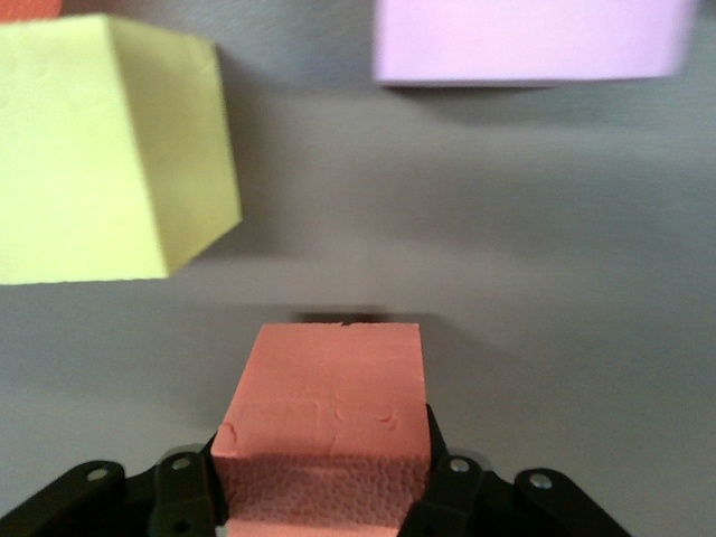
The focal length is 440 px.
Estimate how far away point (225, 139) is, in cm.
15.7
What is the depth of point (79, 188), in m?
0.110
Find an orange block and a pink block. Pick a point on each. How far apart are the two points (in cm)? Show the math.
Orange block: at (321, 450), depth ≈ 11.3 cm
Pink block: at (431, 41), depth ≈ 9.2 cm
Gap in the image plane ≈ 9.9 cm
Depth gap = 11.3 - 9.2 = 2.1 cm
Total distance = √(gap in the image plane² + depth gap²) = √(9.9² + 2.1²) = 10.1 cm
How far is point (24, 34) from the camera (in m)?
0.097
